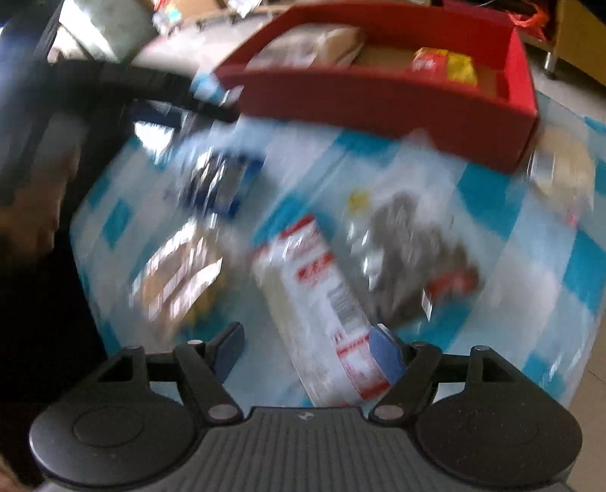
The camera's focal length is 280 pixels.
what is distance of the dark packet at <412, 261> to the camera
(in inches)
6.8 in
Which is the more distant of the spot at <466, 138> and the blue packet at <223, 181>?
The blue packet at <223, 181>
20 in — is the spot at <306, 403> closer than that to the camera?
Yep
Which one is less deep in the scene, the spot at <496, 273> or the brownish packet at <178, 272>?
The spot at <496, 273>
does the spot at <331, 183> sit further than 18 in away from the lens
Nope
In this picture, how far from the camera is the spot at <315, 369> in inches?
6.5 in
